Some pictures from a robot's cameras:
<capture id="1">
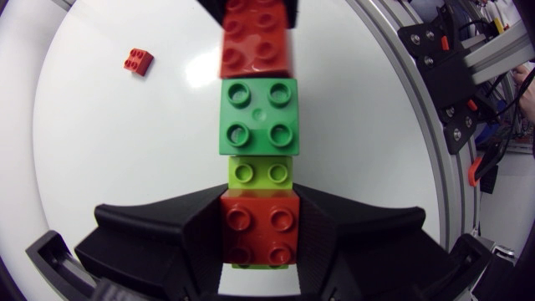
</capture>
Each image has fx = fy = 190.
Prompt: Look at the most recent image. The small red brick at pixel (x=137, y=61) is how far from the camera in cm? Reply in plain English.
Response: Somewhere near 19.8 cm.

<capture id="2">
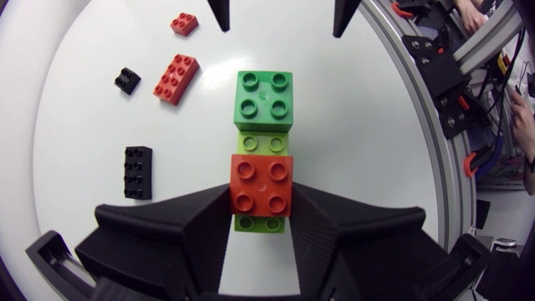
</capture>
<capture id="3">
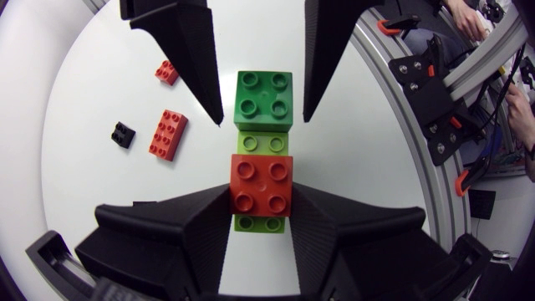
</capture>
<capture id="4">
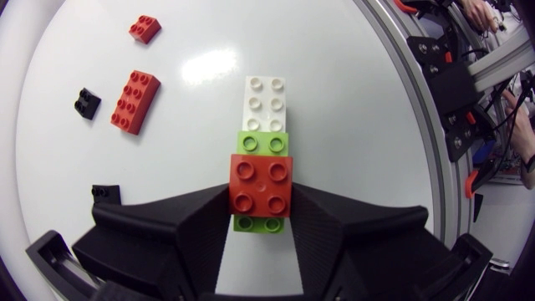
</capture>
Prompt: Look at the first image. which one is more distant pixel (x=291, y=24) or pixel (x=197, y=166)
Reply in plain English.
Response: My answer is pixel (x=197, y=166).

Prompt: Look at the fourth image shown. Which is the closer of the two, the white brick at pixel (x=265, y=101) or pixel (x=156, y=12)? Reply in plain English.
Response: Pretty sure it's the white brick at pixel (x=265, y=101).

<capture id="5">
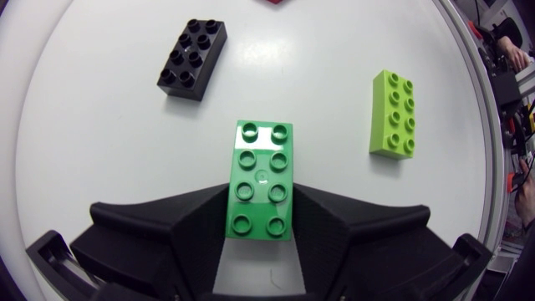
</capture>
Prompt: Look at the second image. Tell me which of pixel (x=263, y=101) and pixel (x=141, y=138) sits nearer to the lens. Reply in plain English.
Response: pixel (x=263, y=101)

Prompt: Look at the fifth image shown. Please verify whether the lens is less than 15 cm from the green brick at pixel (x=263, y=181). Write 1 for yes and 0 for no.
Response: 1

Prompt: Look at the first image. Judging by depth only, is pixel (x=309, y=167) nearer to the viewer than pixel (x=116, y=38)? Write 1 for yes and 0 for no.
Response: 1

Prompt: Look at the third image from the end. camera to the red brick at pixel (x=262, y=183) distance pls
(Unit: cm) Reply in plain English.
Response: Depth: 9.7 cm.

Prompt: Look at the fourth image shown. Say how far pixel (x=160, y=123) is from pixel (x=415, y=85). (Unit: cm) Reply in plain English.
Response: The distance is about 29.4 cm.

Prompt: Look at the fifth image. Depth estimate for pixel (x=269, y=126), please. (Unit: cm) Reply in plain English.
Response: Estimated at 10.1 cm.

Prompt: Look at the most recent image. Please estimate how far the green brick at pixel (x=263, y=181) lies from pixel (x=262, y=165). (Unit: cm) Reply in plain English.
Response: About 0.9 cm, straight-line.

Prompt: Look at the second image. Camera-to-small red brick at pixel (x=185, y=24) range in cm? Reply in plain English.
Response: Looks like 23.3 cm.

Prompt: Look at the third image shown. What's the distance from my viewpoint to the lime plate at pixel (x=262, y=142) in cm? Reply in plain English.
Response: I'd say 11.7 cm.

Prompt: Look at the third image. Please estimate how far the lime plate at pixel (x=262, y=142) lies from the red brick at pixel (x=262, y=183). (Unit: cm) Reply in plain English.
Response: I'd say 2.9 cm.

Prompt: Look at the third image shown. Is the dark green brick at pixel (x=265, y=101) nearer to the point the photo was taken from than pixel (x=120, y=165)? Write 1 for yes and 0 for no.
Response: 1

